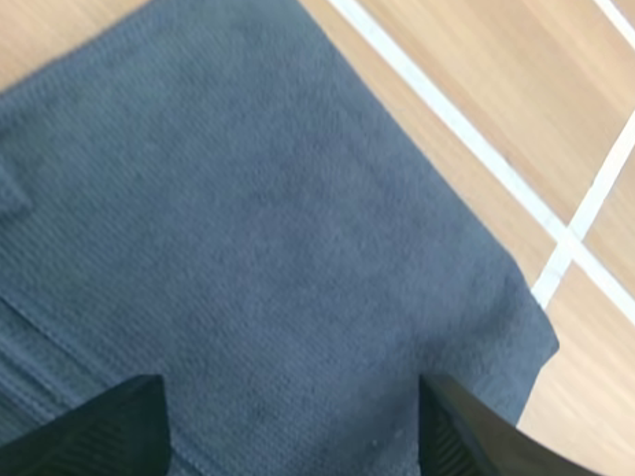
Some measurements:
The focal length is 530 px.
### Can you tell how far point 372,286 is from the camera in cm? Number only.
19.7

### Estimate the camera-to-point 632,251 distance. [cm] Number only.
29.0

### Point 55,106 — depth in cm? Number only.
16.8

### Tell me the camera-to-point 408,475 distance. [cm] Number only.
18.0

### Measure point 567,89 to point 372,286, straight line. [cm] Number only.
19.2

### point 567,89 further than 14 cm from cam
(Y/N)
Y

